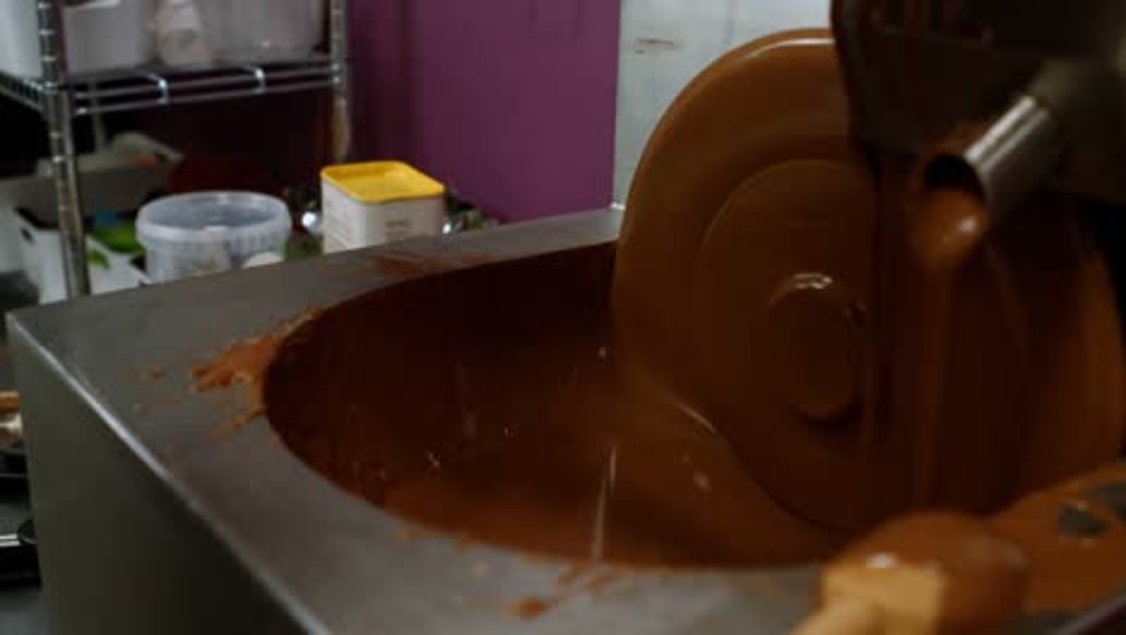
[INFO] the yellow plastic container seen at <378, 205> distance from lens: 2.1 m
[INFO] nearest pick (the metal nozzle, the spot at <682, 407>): the metal nozzle
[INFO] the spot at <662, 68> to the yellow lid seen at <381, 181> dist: 0.4 m
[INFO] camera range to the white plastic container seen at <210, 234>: 2.4 m
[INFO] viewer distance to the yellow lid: 2.2 m
